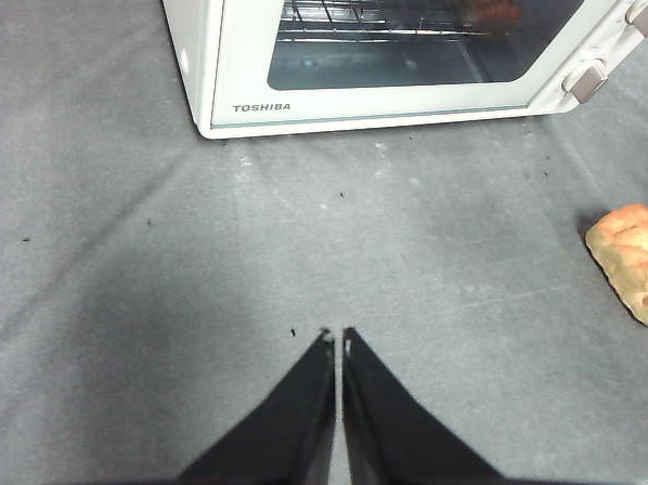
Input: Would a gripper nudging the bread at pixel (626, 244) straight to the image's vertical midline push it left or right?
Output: left
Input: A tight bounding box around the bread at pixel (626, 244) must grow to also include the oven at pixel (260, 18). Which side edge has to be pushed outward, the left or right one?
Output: left
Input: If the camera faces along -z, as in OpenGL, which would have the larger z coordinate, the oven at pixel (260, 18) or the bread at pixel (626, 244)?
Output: the oven
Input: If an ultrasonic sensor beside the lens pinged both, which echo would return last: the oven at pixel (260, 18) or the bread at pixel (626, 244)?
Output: the bread
